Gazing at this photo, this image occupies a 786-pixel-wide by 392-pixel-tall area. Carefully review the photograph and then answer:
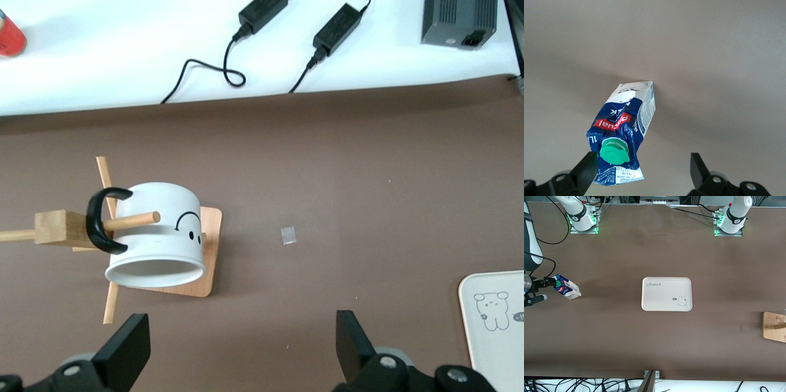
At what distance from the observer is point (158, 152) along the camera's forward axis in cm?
61.9

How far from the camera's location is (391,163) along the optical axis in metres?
0.603

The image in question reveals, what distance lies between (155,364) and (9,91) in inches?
25.03

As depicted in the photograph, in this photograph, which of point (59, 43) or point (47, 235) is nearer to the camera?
point (47, 235)

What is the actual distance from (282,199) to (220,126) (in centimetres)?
19.2

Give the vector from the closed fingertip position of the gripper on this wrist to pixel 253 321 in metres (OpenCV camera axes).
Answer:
(-0.009, 0.151, 0.389)

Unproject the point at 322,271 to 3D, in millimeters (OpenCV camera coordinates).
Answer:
(104, 129, 567)

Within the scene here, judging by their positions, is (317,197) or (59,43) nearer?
(317,197)

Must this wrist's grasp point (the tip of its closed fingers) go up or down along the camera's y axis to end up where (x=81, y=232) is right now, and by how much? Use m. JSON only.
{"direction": "up", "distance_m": 0.034}

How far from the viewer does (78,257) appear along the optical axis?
0.583m

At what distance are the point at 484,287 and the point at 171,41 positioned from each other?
77.6 cm

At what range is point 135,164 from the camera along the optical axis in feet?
2.022

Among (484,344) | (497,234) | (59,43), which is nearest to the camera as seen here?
(484,344)

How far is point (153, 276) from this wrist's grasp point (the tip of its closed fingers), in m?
0.224

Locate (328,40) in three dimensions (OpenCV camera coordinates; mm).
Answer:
(127, -321, 633)

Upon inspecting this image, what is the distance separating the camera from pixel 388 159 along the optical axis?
1.983ft

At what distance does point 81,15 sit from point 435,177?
0.821m

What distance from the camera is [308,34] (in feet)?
2.196

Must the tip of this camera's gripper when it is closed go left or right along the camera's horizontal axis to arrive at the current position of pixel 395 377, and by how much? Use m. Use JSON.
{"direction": "right", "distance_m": 0.051}

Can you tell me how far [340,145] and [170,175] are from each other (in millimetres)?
335

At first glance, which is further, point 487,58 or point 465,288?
point 487,58

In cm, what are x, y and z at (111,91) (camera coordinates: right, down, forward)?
(-32.2, -22.8, 65.9)

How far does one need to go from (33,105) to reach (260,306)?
61.9 cm

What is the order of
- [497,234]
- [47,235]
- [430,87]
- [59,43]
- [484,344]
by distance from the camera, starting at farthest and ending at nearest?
1. [59,43]
2. [430,87]
3. [497,234]
4. [484,344]
5. [47,235]

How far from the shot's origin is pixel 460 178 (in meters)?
0.593

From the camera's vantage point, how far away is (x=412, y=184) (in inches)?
23.38

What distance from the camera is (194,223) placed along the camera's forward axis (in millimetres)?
328
